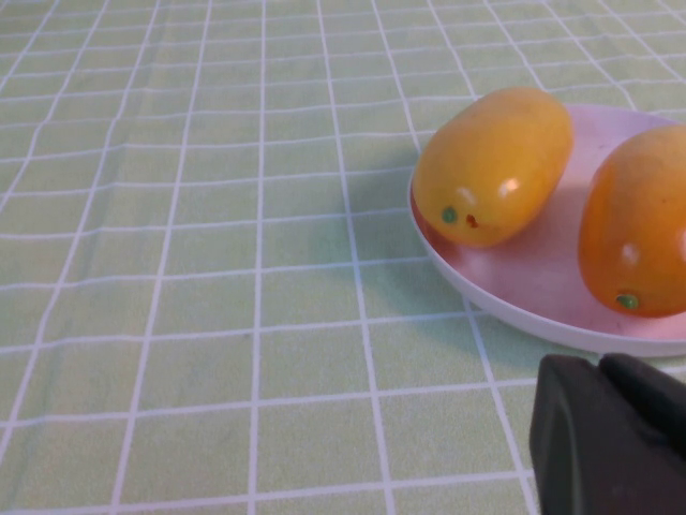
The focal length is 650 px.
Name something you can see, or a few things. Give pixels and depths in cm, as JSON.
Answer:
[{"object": "pink plate", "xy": [537, 275], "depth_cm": 30.0}]

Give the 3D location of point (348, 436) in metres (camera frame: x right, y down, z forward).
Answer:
(0.004, 0.064, 0.245)

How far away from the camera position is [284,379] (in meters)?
0.266

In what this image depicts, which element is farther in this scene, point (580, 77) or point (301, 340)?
point (580, 77)

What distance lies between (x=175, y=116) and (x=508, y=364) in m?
0.279

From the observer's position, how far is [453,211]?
271mm

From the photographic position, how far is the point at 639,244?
0.783 feet

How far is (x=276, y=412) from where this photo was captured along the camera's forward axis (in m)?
0.254

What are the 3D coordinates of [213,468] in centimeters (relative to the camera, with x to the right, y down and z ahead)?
(-4.6, 7.4, 23.7)

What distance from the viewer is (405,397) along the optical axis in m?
0.256

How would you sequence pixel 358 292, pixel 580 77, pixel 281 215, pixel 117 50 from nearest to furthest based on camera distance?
pixel 358 292
pixel 281 215
pixel 580 77
pixel 117 50

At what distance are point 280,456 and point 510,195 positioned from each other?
0.452ft

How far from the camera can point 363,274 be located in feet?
1.019

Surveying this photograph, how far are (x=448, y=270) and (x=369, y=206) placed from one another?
0.087 metres

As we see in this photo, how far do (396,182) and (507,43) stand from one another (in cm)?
20.6

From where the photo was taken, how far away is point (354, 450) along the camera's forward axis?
24.0 centimetres

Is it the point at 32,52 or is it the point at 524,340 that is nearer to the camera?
the point at 524,340

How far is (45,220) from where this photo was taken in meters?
0.351
